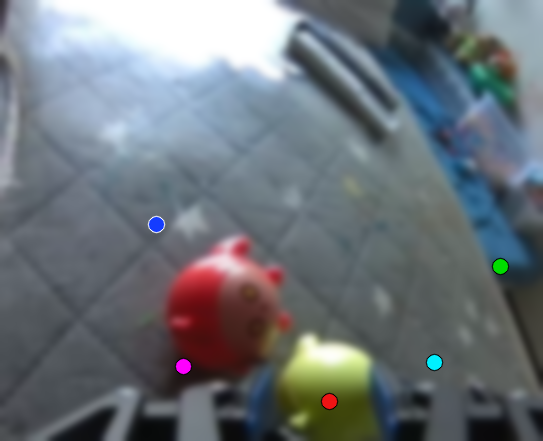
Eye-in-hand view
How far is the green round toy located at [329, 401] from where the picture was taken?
0.147 metres
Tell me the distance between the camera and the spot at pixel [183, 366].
0.176 metres
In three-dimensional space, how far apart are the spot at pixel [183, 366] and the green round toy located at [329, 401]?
0.068 metres
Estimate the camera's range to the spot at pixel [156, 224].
0.214 metres
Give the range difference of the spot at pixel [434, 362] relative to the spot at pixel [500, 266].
-1.007 metres
